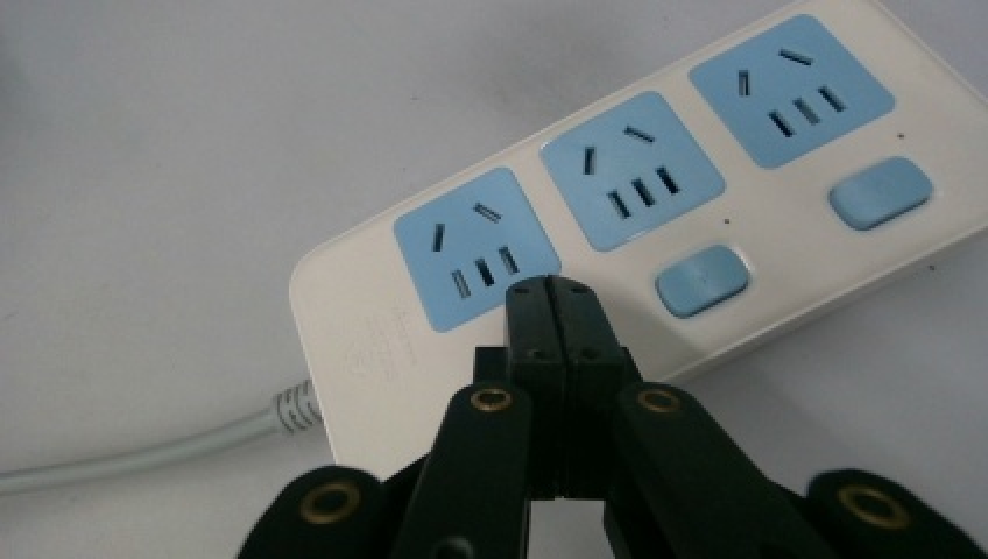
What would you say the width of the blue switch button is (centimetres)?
1.1 cm
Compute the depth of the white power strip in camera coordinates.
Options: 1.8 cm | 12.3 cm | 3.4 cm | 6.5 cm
12.3 cm
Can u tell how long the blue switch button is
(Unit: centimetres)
1.9 cm
